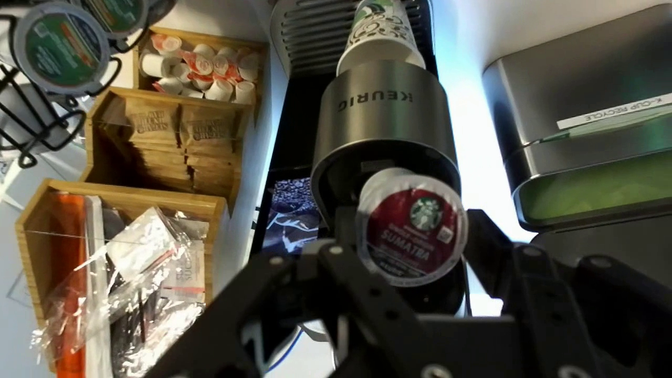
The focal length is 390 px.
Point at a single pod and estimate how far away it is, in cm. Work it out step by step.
Pixel: (412, 243)
Edge pixels: (355, 215), (464, 246)
Span in the image = √((464 - 355)² + (246 - 215)²) = 113 px
Actual span ≈ 4.5 cm
Depth = focal length × actual span / span in the image = 390 × 4.5 / 113 = 15.5 cm
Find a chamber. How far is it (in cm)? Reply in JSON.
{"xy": [340, 183], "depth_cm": 30.7}
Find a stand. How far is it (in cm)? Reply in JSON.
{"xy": [46, 131], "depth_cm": 25.2}
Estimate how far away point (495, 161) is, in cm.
68.0
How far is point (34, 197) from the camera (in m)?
0.34
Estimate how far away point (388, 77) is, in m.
0.29
